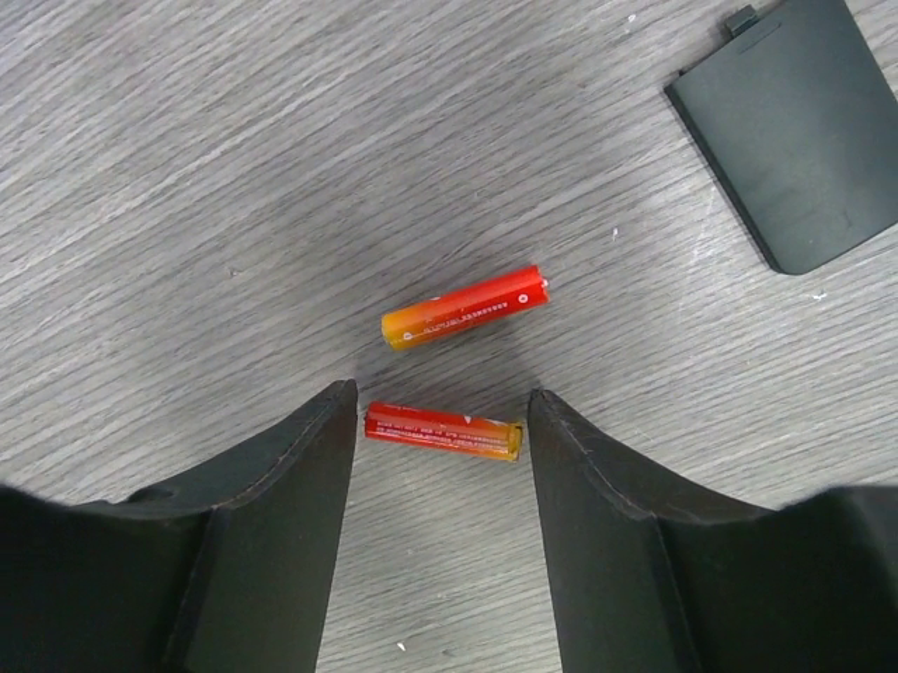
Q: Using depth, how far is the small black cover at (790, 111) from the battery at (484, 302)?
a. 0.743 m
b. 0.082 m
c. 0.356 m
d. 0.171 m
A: b
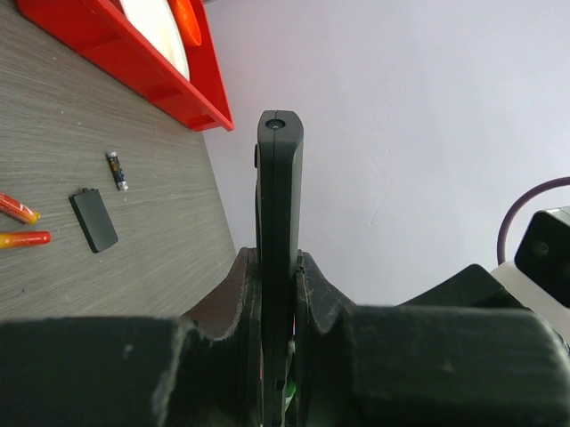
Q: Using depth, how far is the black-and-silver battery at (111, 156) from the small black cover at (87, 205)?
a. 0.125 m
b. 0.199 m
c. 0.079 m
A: c
